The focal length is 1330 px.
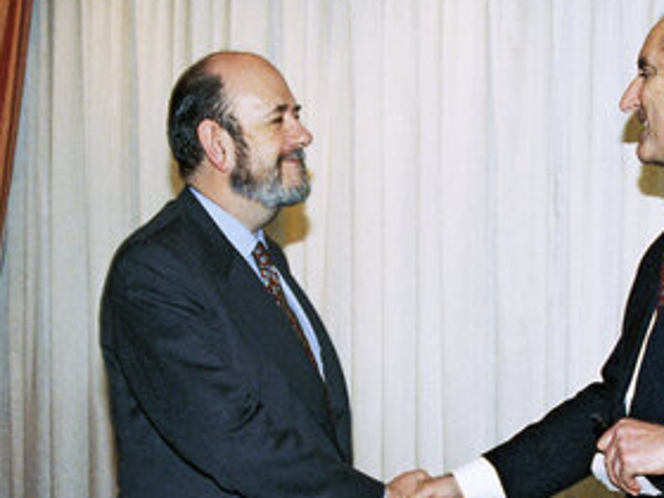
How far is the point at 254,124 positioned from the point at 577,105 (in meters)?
1.13

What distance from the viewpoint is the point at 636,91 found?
2.44 metres

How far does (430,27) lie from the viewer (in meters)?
3.94

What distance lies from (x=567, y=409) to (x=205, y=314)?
0.85 meters

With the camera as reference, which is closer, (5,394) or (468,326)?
(468,326)

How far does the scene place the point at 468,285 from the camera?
12.4 feet

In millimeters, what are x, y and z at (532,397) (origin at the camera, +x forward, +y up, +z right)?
(3597, -406, 551)

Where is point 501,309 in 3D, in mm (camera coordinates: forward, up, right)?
(3668, -168, 472)

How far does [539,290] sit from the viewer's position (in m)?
3.60

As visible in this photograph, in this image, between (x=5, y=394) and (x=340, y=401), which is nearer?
(x=340, y=401)

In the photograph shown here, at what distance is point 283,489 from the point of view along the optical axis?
8.05ft

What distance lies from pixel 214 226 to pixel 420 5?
1533 mm

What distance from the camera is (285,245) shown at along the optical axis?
14.4 feet

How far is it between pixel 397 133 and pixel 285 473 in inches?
69.4

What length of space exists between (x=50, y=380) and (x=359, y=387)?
5.19 feet

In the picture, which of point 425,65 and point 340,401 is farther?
point 425,65

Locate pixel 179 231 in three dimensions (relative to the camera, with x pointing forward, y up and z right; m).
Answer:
(2.63, 0.03, -0.30)

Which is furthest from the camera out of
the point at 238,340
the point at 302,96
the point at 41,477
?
the point at 41,477

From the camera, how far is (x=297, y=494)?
246cm

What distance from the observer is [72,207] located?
5.16 metres

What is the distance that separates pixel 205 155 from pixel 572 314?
47.4 inches

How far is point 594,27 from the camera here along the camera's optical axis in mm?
3513

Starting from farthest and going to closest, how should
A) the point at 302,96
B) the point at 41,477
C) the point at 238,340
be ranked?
the point at 41,477 > the point at 302,96 > the point at 238,340
